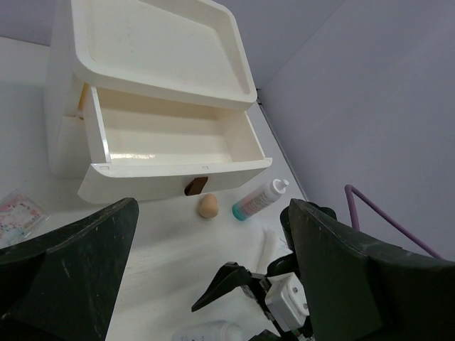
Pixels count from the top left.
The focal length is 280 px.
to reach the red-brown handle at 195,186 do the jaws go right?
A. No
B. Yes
A. No
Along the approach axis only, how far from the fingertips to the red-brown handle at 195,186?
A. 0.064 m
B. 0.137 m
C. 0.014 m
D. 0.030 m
B. 0.137 m
